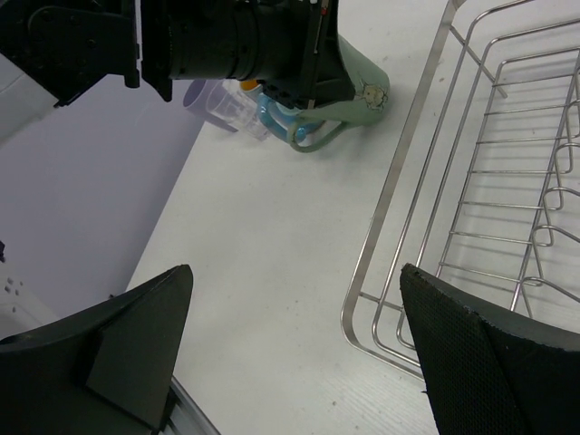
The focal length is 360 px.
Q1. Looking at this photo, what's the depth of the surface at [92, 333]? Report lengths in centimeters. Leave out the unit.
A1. 7.9

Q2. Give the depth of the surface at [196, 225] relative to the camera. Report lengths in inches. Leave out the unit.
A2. 26.3

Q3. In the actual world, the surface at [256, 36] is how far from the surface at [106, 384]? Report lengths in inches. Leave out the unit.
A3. 10.0

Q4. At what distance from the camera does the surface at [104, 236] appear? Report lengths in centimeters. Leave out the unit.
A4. 76.4

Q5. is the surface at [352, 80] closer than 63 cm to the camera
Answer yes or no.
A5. Yes.

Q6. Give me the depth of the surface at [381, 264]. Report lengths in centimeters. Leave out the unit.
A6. 37.4

